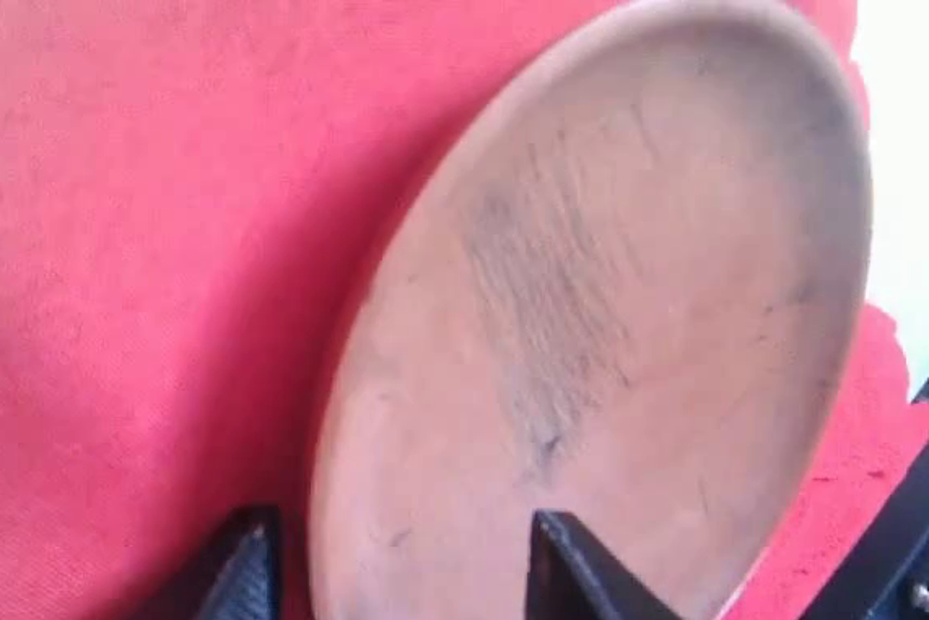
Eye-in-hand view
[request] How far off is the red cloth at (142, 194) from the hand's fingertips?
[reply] 2.6 inches
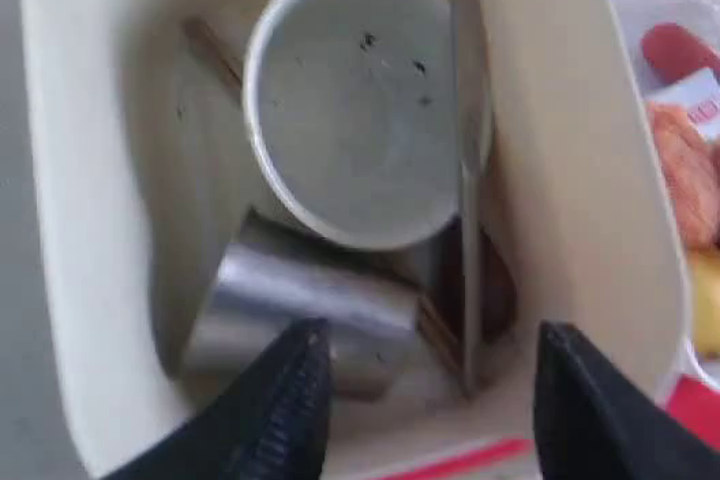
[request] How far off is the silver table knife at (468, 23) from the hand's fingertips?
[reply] 8.8 inches
